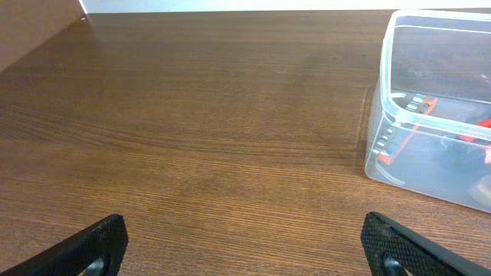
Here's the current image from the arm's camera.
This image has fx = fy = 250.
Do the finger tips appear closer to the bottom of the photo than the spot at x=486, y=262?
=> no
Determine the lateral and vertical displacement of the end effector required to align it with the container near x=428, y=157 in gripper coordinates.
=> right: 0.144 metres / down: 0.027 metres
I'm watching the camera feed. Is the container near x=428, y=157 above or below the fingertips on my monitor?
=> above
